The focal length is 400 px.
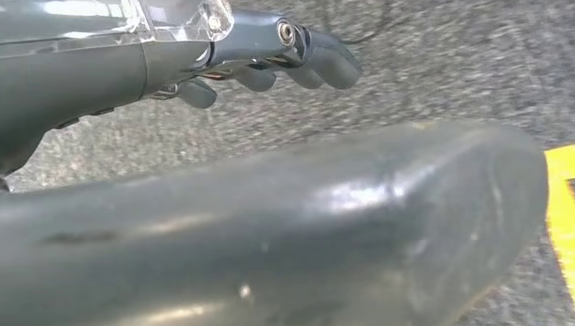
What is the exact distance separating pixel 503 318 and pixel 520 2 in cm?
43.3

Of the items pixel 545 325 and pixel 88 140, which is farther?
pixel 88 140

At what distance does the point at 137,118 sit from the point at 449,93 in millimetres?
538

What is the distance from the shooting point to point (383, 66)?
2.004ft

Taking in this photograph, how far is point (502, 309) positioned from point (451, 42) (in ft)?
1.237

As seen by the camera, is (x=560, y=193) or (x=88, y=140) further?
(x=88, y=140)

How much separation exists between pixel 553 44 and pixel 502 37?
6.3 centimetres

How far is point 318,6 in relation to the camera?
651mm

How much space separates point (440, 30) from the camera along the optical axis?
59.1cm

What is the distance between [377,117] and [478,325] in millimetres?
319

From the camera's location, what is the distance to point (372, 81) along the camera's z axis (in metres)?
0.614

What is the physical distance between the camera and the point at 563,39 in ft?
1.784

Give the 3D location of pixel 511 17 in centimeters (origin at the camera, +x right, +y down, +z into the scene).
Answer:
(31.3, -20.4, 56.5)

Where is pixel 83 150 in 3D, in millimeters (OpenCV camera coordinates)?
(-408, -26, 777)

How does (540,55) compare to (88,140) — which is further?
(88,140)

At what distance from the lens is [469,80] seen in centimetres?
57.3

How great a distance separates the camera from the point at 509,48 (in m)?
0.562

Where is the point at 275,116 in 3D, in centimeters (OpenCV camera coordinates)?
(-2.1, -7.6, 65.6)

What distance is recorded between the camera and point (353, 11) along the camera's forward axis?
633mm

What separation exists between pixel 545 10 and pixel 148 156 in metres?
0.666

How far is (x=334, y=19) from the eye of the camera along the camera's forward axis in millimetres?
641
